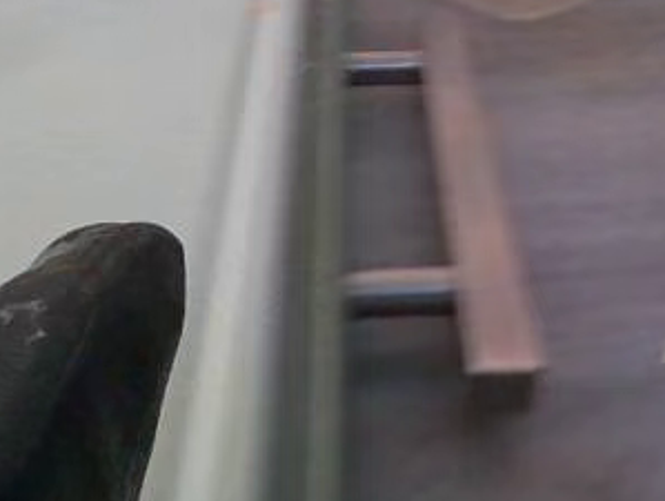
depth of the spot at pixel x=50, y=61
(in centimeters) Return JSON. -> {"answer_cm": 20.5}
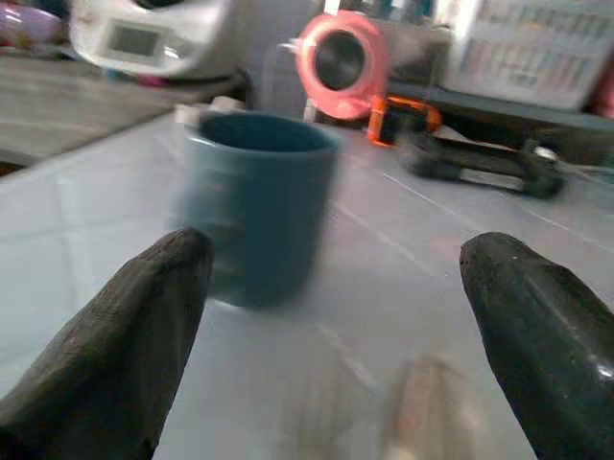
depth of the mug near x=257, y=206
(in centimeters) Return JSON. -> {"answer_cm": 17.0}
